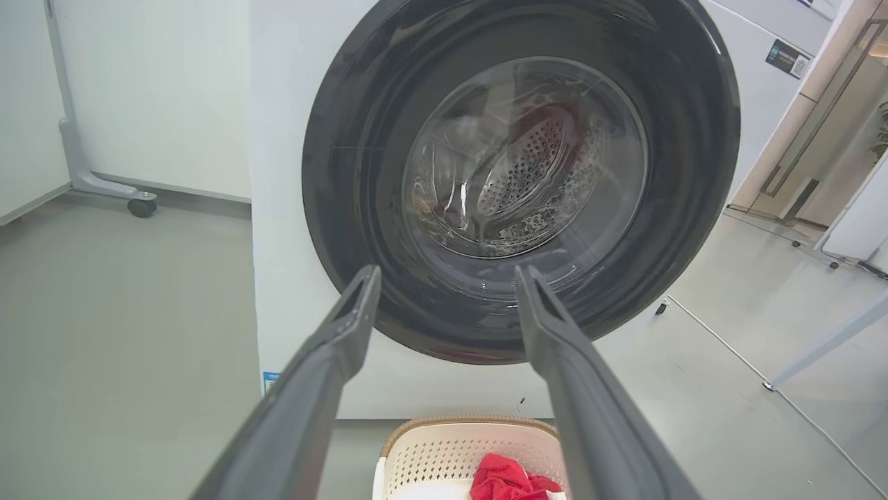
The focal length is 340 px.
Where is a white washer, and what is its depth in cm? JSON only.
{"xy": [430, 61], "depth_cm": 30.6}
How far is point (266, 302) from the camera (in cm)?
45.3
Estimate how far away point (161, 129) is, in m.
0.98
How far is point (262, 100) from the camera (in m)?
0.32
